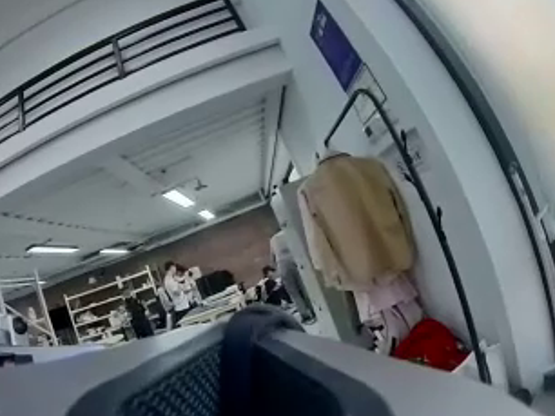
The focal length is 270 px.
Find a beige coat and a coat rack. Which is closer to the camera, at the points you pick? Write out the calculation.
Beige coat: pixel (356, 224), depth ≈ 145.2 cm
Coat rack: pixel (454, 269), depth ≈ 81.3 cm
Depths: 81.3 < 145.2
Closer: coat rack
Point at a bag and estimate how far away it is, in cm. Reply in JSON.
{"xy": [428, 344], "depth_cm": 113.0}
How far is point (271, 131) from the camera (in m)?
3.851
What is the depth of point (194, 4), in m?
2.708
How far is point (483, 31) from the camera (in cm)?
82.2
